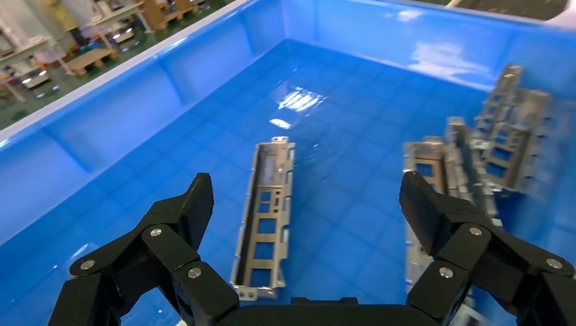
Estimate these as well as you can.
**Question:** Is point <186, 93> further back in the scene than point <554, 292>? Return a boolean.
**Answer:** True

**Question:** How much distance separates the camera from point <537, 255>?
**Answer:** About 9.4 centimetres.

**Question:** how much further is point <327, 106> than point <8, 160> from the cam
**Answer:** About 8.8 centimetres.

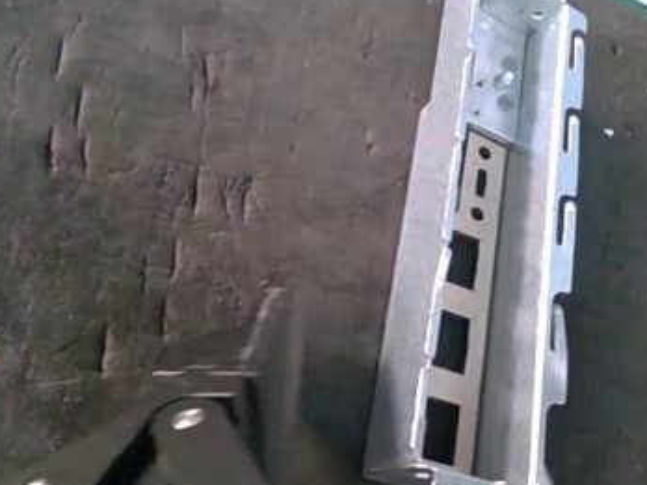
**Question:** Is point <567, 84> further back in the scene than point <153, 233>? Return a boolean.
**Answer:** True

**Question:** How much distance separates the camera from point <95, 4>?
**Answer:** About 17.6 centimetres.

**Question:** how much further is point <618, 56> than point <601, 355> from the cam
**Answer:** About 4.4 centimetres.

